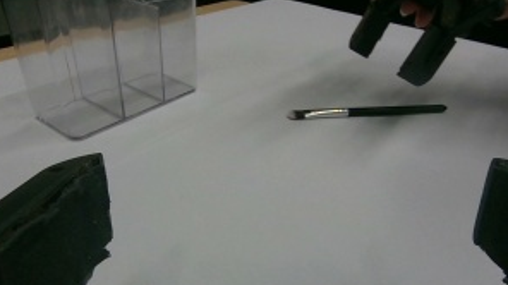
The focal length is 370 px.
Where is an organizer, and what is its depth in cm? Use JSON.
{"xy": [102, 23], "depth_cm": 24.7}
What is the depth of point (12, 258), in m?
0.060
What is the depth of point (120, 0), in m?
0.250
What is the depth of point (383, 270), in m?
0.191
